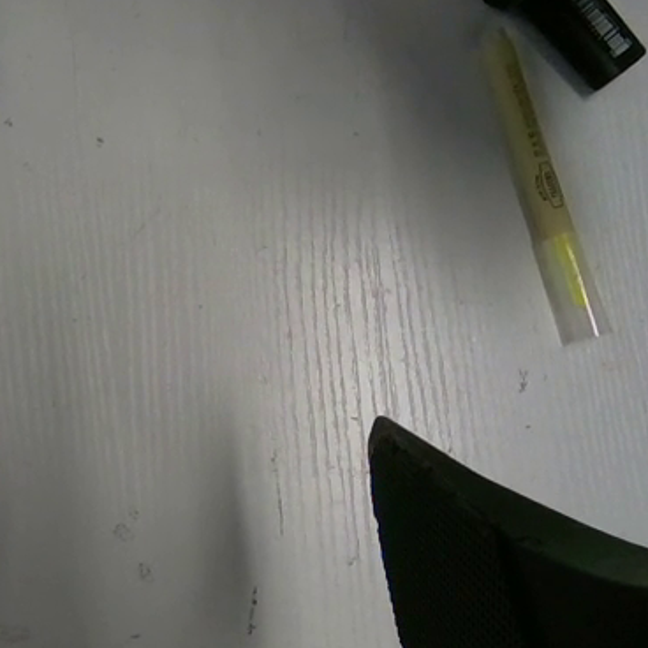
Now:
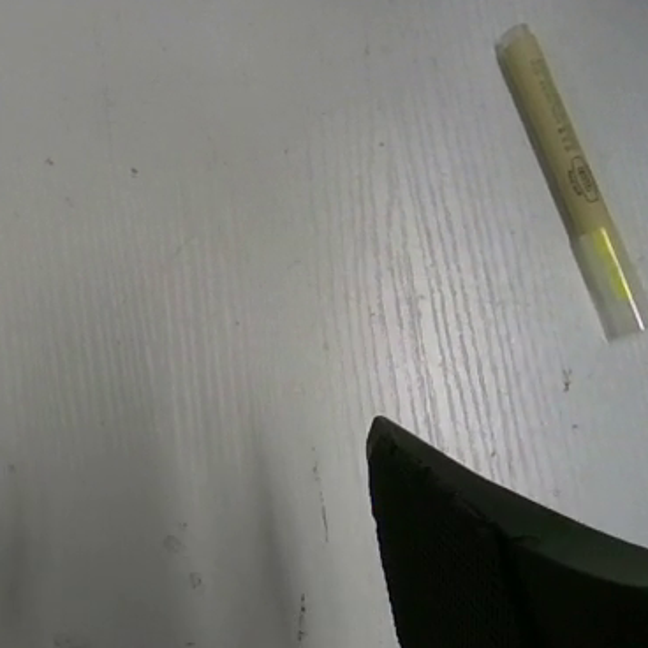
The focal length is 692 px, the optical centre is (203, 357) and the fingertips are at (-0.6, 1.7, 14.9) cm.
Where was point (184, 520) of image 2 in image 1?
[135, 508]
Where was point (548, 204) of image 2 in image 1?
[514, 207]
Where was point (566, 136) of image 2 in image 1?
[535, 141]
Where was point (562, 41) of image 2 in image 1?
[536, 47]
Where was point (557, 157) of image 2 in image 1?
[525, 161]
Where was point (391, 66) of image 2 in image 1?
[369, 54]
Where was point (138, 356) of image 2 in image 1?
[94, 335]
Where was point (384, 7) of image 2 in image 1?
out of view
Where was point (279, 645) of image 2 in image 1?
[228, 638]
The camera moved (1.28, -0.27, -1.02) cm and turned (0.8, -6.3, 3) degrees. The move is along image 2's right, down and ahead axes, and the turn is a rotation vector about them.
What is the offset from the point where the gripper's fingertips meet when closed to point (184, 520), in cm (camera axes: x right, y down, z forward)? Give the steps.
Match in image 1: (135, 508)
Lens distortion: small
Without the rotation = (135, 508) rotated by (-0.8, 6.3, -3) degrees = (219, 519)
Disparity in x = 219 - 184 = 35 px
Pixels from centre = 219 - 203 = 16 px
Depth = (focal length * move right - pixels from centre * move ahead) / disparity = (692 * 1.28 - 16 * (-1.02)) / 35 = (885.76 - (-16.32)) / 35 = 902.08 / 35 = 25.8 cm
Right of the camera = (x - centre x) * depth / focal length = (184 - 203) * 25.8 / 692 = -0.7 cm
Down from the camera = (y - centre y) * depth / focal length = (520 - 357) * 25.8 / 692 = 6.1 cm
From the fingertips = (right, down, depth) - fingertips = (-0.7, 6.1, 25.8) - (-0.6, 1.7, 14.9) = (-0.1, 4.4, 10.9) cm
Between the fingers? no
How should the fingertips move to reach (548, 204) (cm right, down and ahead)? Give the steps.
Match in image 1: (514, 207)
Lens distortion: small
Without the rotation = (514, 207) rotated by (-0.8, 6.3, -3) degrees = (601, 190)
Disparity in x = 601 - 548 = 53 px
Pixels from centre = 601 - 203 = 398 px
Depth = (focal length * move right - pixels from centre * move ahead) / disparity = (692 * 1.28 - 398 * (-1.02)) / 53 = (885.76 - (-405.96)) / 53 = 1291.72 / 53 = 24.4 cm
Right of the camera ≈ 12.4 cm
Down from the camera ≈ -5.4 cm
From the fingertips = (right, down, depth) - fingertips = (12.4, -5.4, 24.4) - (-0.6, 1.7, 14.9) = (13.0, -7.1, 9.5) cm
Between the fingers? no
